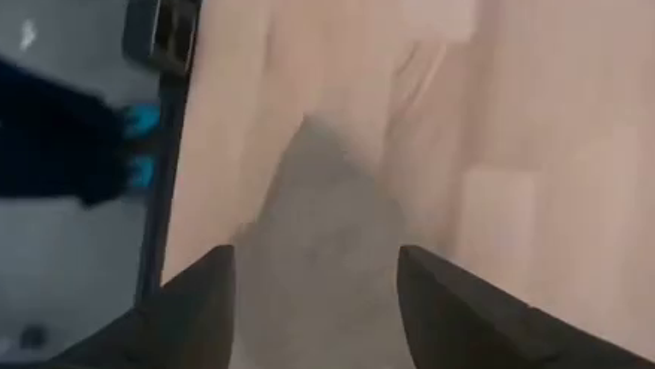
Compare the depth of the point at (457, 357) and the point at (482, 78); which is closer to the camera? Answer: point at (457, 357)
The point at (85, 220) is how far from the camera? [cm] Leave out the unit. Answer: 132.8
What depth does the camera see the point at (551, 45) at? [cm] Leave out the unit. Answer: 30.5
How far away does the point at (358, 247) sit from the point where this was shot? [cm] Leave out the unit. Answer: 24.7
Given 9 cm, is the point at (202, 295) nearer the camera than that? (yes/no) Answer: Yes.
